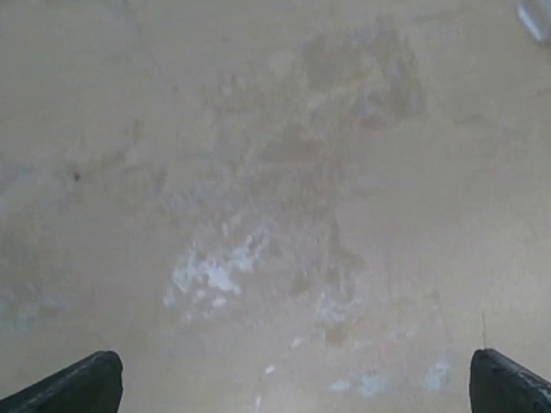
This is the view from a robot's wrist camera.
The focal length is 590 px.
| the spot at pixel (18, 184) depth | 16.6 in |
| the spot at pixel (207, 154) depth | 15.8 in |
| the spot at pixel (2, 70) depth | 18.1 in |
